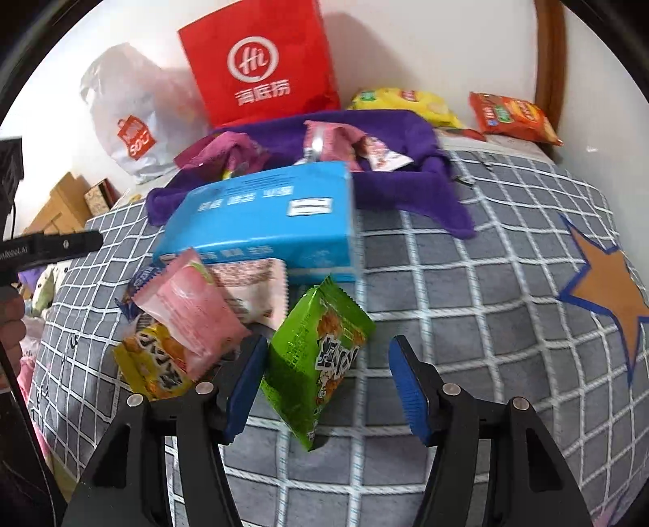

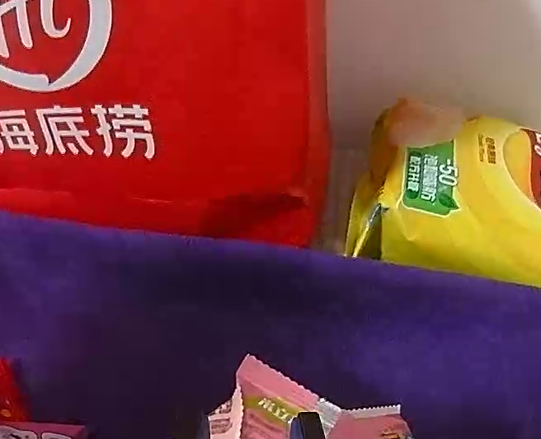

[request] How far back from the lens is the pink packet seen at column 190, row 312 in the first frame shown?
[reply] ~132 millimeters
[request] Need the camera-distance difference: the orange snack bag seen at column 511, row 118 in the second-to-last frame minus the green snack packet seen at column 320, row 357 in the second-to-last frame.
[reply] ~185 millimeters
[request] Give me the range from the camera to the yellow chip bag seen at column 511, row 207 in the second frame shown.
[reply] ~235 millimeters
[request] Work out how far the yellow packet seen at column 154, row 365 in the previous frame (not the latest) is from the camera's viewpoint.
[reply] ~114 millimeters
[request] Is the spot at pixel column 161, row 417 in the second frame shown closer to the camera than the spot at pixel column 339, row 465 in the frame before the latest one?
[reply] no
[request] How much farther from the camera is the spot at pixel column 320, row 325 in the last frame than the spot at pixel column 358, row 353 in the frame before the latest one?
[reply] 76 millimeters
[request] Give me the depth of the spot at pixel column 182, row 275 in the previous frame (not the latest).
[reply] ~140 millimeters
